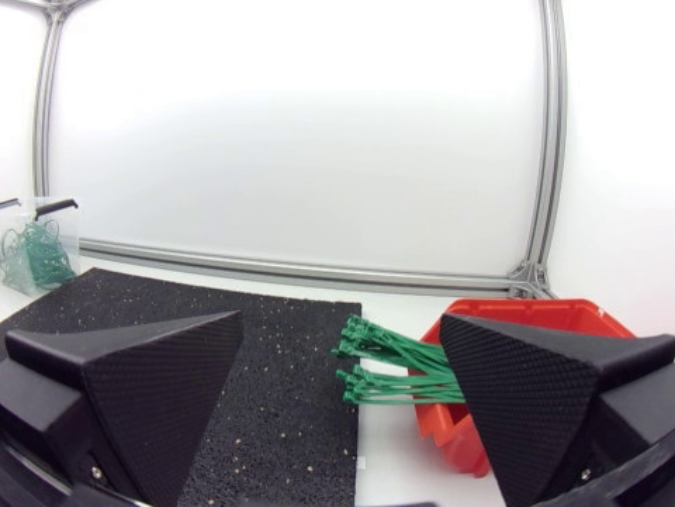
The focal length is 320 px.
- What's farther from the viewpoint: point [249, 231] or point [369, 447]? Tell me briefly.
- My answer is point [249, 231].
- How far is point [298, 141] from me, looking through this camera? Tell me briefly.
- About 0.595 m.
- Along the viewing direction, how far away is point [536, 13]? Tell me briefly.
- Somewhere near 0.448 m.
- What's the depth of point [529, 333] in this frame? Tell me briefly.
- I'd say 0.063 m.
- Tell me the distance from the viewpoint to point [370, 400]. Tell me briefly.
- 0.242 m, roughly.
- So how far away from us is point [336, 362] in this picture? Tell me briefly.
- The depth is 0.385 m.
